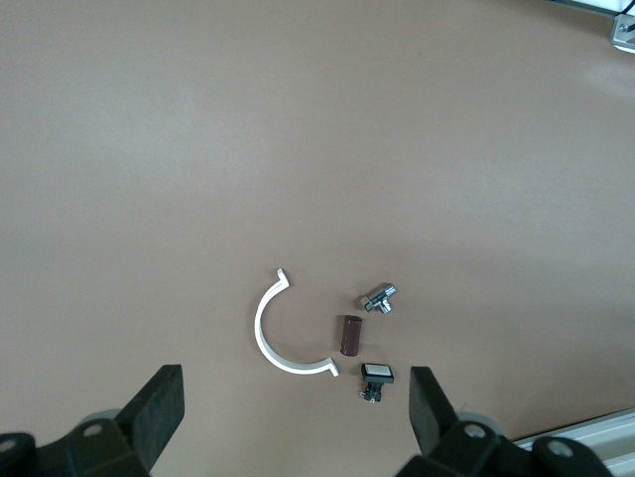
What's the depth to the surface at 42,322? The z-distance from the camera to the surface at 42,322 is 61.0 cm.
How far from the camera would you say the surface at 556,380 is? Seen from the camera, the surface at 556,380 lies at a depth of 69.1 cm.
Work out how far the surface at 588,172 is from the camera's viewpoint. In this image, the depth of the surface at 588,172 is roughly 64.3 cm.
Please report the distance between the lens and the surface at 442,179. Along the camera's viewing axis, the surface at 442,179 is 62.6 cm out.
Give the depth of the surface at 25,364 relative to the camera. In camera coordinates, the surface at 25,364 has a depth of 61.7 cm.
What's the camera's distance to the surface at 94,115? In camera coordinates, the surface at 94,115 has a depth of 57.4 cm.
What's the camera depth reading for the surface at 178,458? The camera's distance to the surface at 178,458 comes out to 65.8 cm.
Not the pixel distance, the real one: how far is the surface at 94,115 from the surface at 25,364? The 3D distance between the surface at 94,115 and the surface at 25,364 comes to 41.3 cm.
